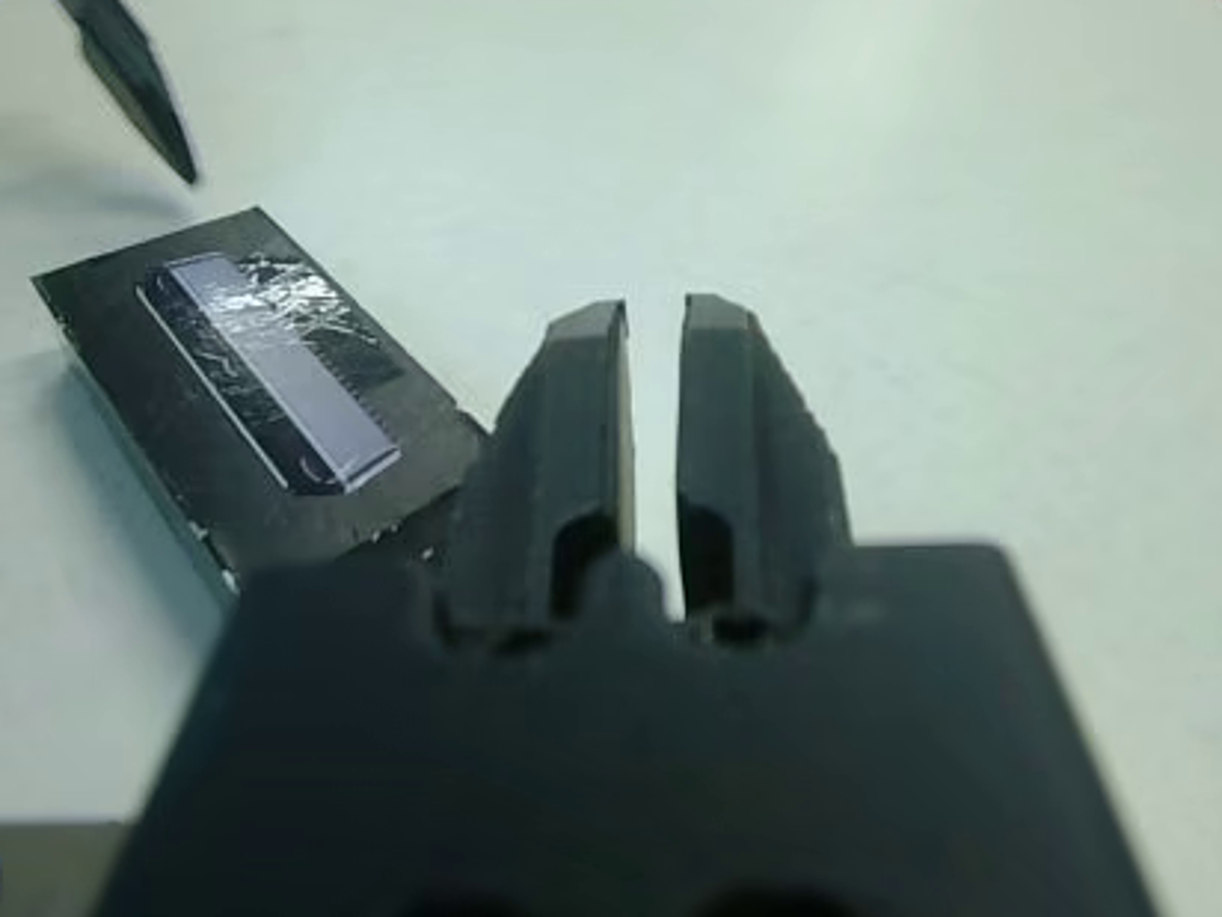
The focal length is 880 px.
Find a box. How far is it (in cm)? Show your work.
Pixel: (286, 431)
Edges: (139, 471), (378, 327)
Apparent size = √((378 − 139)² + (471 − 327)²) = 279 px
Actual size ≈ 5.6 cm
Distance = focal length × actual size / apparent size = 880 × 5.6 / 279 = 17.7 cm
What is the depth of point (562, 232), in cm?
28.0
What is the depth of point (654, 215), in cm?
29.3
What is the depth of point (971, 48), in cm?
42.4
